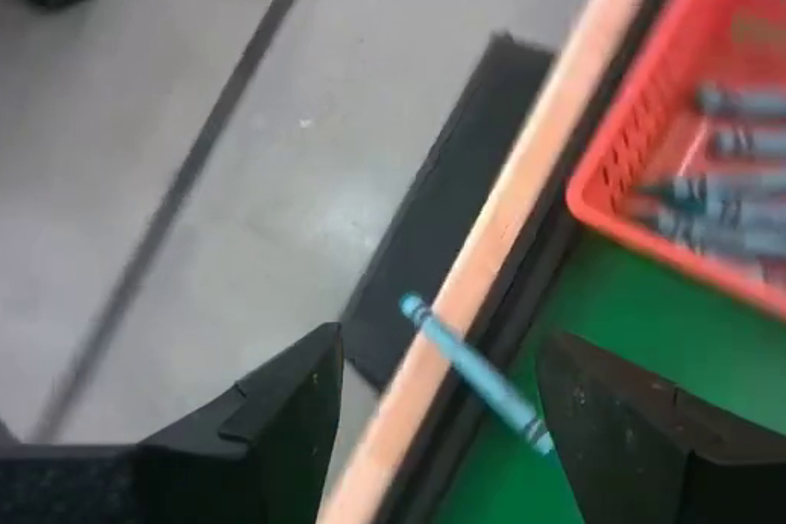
Which way should the orange basket at <750, 34> slide to get farther from the centre of the photo, left or right?
Right
Which half of the frame is the worse place to drop a tool that must not touch the part of the orange basket at <750, 34>, left or right?
Right
